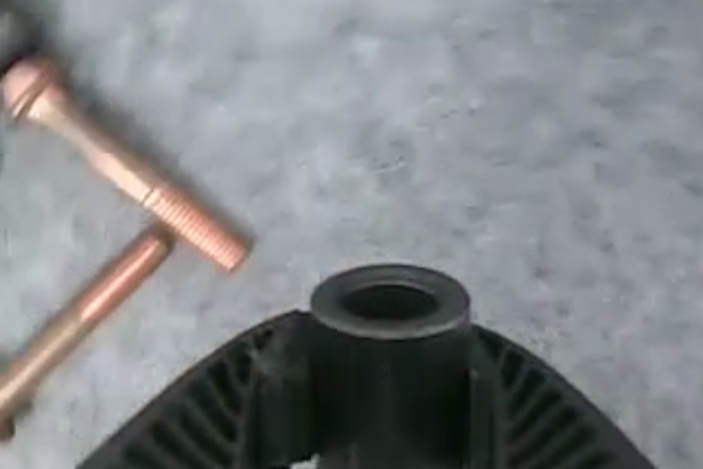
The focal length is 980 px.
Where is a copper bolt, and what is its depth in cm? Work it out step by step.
Location: (33, 95)
Edge pixels: (12, 71), (226, 269)
Apparent size = sqrt((226 - 12)^2 + (269 - 71)^2) = 292 px
Real size: about 7.3 cm
Depth = focal length * real size / apparent size = 980 * 7.3 / 292 = 24.5 cm
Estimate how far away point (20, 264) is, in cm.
26.9
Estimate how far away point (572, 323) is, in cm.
27.2
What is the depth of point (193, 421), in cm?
10.8
